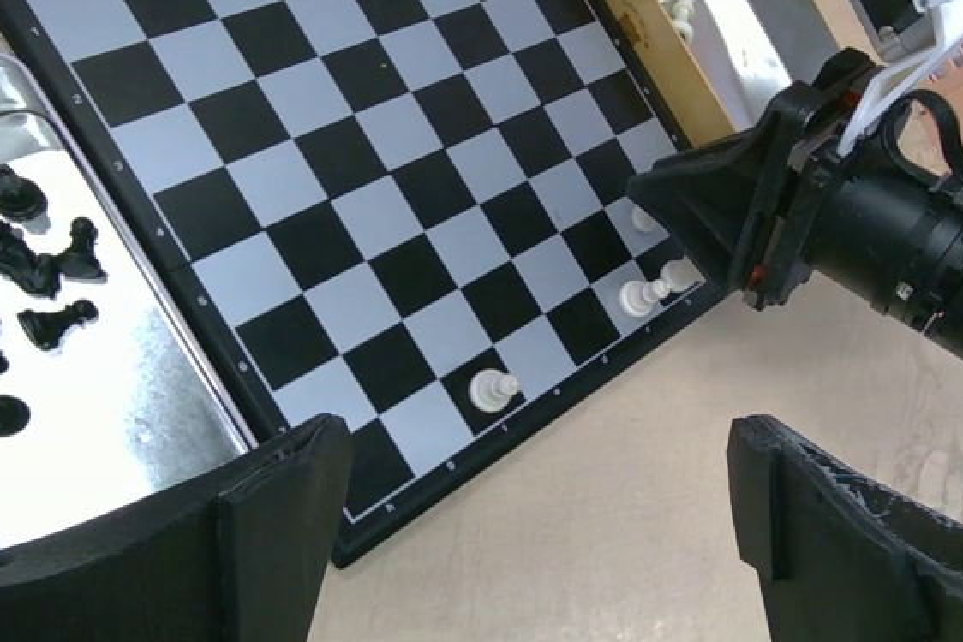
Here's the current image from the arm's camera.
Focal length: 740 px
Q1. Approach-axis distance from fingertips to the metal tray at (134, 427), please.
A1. Approx. 3.2 in.

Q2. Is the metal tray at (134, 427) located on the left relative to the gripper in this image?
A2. yes

